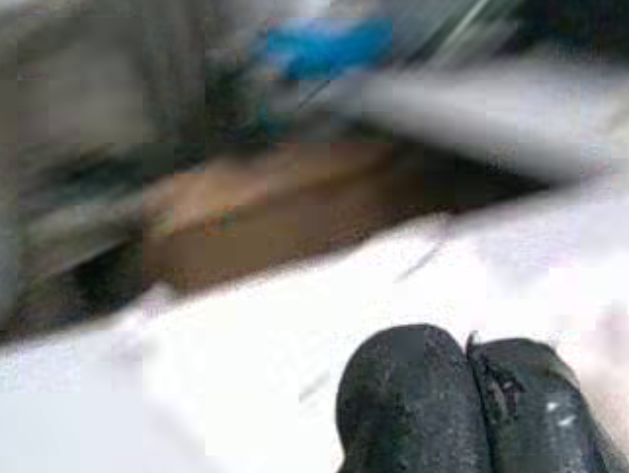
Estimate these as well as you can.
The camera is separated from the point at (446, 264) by 57.6 cm.
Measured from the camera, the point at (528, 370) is 7.7 cm away.
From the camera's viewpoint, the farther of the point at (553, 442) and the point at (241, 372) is the point at (241, 372).
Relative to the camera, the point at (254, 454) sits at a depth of 44.0 cm.
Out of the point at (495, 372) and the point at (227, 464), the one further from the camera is the point at (227, 464).
